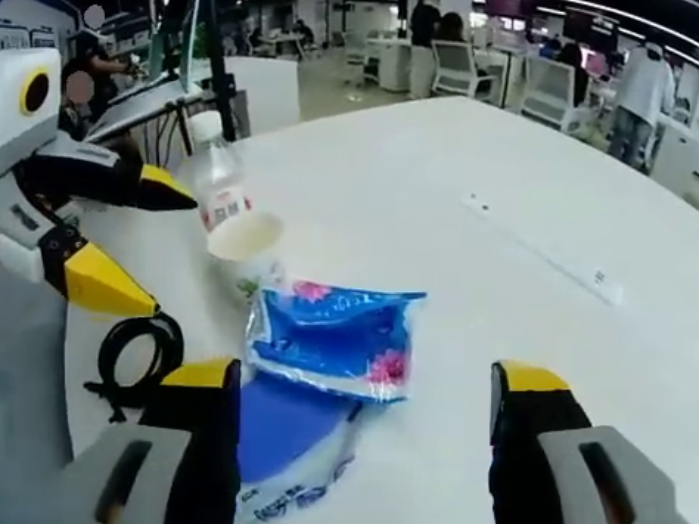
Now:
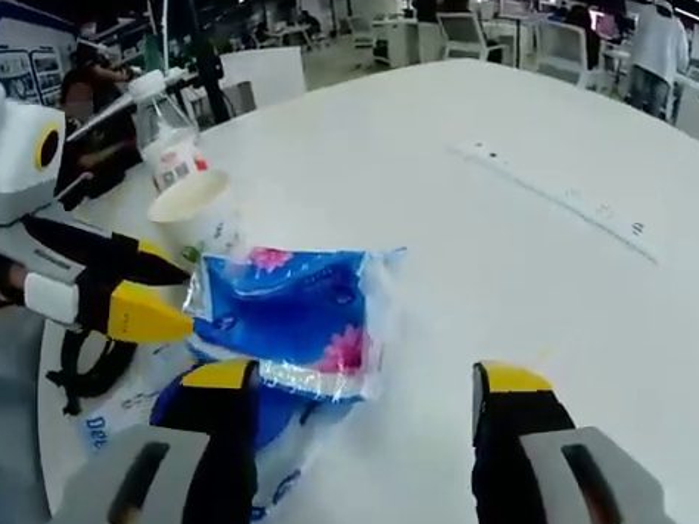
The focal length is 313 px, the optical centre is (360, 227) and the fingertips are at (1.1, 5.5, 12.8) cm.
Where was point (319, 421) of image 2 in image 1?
[365, 418]
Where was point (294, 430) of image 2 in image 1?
[344, 425]
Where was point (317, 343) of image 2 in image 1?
[363, 360]
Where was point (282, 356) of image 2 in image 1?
[333, 369]
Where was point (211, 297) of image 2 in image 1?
[270, 323]
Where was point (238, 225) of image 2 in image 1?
[283, 260]
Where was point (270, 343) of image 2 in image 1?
[323, 360]
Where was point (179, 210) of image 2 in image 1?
[239, 251]
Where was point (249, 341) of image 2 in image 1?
[305, 359]
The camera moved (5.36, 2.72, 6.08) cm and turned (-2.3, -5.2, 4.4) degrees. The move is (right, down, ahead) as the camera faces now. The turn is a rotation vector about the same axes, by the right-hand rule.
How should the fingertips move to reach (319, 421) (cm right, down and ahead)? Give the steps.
Match in image 1: (365, 418)
Lens distortion: too large to triangulate
Depth ≈ 14.5 cm
Right of the camera ≈ -2.3 cm
Down from the camera ≈ 10.5 cm
Offset = (right, down, depth) − fingertips = (-2.3, 10.5, 14.5) − (1.1, 5.5, 12.8) = (-3.4, 5.0, 1.7) cm
Would closing now pinch that exact spot? no
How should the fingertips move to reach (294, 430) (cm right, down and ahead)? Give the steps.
Match in image 1: (344, 425)
Lens distortion: too large to triangulate
Depth ≈ 14.4 cm
Right of the camera ≈ -3.7 cm
Down from the camera ≈ 11.2 cm
Offset = (right, down, depth) − fingertips = (-3.7, 11.2, 14.4) − (1.1, 5.5, 12.8) = (-4.8, 5.7, 1.6) cm
Would closing now pinch that exact spot? no
